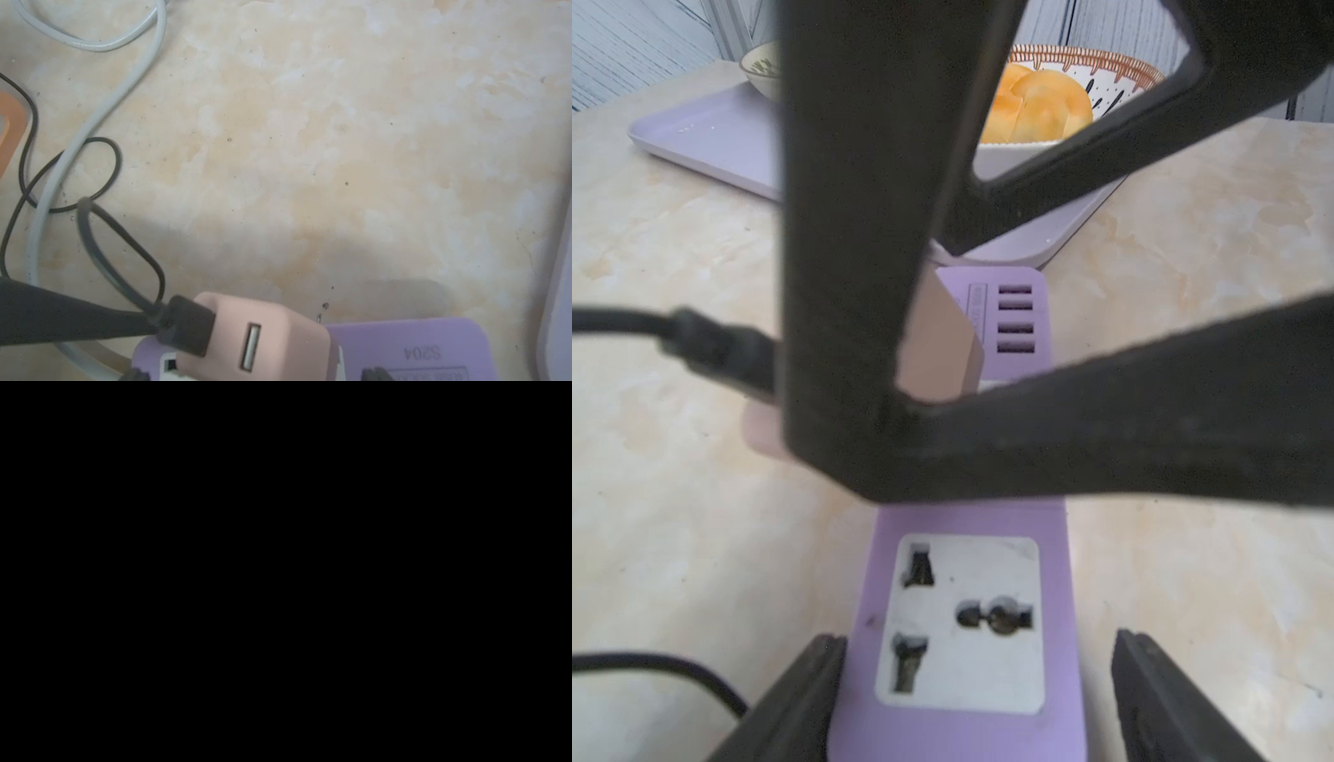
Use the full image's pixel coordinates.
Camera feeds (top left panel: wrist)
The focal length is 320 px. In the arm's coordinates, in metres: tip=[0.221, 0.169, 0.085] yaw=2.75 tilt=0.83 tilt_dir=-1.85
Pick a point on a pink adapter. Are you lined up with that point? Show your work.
Pink adapter: at (273, 356)
Where the gripper would land, going straight down: (257, 367)
Error right in the picture ~ 0.005 m
Error up in the picture ~ 0.003 m
Picture right, in the arm's axes = (cos(yaw), sin(yaw)) = (cos(2.75), sin(2.75)) = (-0.924, 0.382)
Picture up, in the arm's axes = (-sin(yaw), cos(yaw)) = (-0.382, -0.924)
Move = error right * picture right + error up * picture up = 0.005 * (-0.924, 0.382) + 0.003 * (-0.382, -0.924) = (-0.006, -0.001) m
Target = tip + move = (0.221, 0.169) + (-0.006, -0.001) = (0.215, 0.168) m
Length of the move = sqrt((-0.006)**2 + (-0.001)**2) = 0.006 m
Lined up (within 0.02 m)? 0.006 < 0.02, so yes
